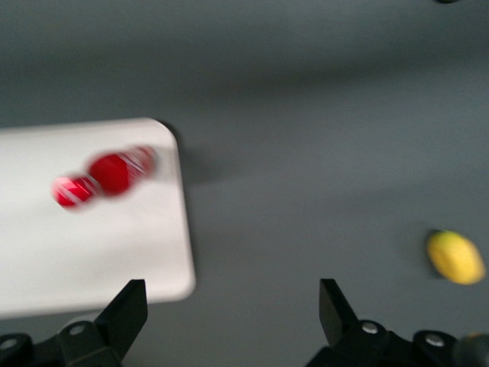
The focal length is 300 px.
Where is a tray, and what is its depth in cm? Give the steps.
Position in the image: (92, 252)
Endpoints: (83, 123), (98, 308)
Span in pixels = √((98 − 83)² + (308 − 123)²) = 186 px
Real span ≈ 27.5 cm
Depth = focal length × real span / span in pixels = 300 × 27.5 / 186 = 44.4 cm
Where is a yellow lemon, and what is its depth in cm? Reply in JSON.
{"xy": [454, 257], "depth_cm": 42.1}
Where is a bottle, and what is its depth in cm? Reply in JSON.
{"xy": [111, 173], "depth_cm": 26.7}
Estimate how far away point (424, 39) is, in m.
0.399
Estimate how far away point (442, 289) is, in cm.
48.1
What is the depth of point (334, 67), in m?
0.398
